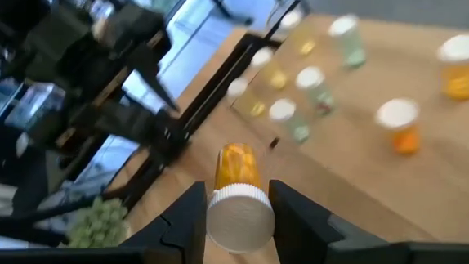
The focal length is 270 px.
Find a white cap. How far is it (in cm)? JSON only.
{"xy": [240, 214], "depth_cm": 9.4}
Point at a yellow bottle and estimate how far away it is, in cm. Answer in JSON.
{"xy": [455, 49], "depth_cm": 20.9}
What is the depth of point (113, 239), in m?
0.589
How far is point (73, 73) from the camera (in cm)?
28.1
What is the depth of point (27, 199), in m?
2.172
